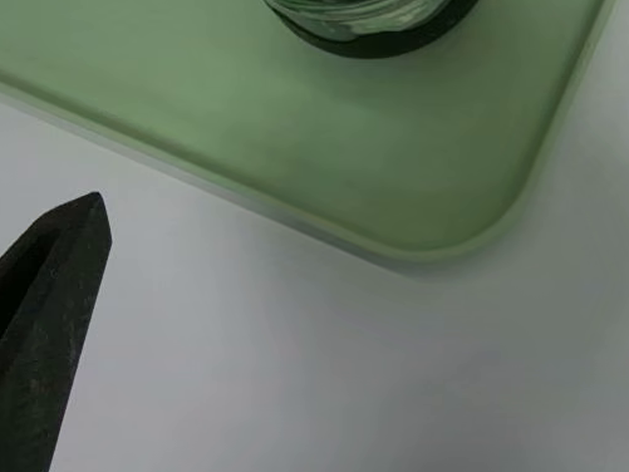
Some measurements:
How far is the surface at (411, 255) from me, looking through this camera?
24.3 cm
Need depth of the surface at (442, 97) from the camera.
25.2 cm
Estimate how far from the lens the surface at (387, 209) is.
25.1 cm
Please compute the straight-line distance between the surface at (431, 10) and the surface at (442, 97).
3.3 cm
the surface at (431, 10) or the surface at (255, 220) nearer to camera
the surface at (431, 10)
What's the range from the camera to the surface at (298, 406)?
24.9 cm
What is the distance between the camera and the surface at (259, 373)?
25.5 cm
